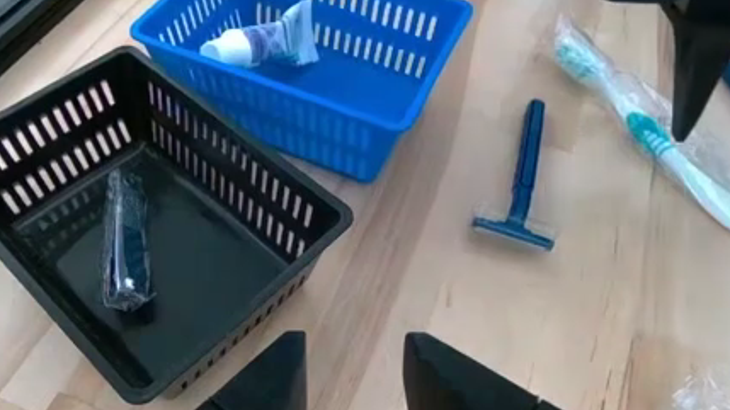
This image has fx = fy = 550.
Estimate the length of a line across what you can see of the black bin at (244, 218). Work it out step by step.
Physical span ≈ 11.1 cm
Edge pixels: (31, 294), (226, 121)
Span in pixels = √((226 − 31)² + (294 − 121)²) = 261 px
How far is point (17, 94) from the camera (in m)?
0.34
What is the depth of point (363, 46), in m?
0.35
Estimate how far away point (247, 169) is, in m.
0.26
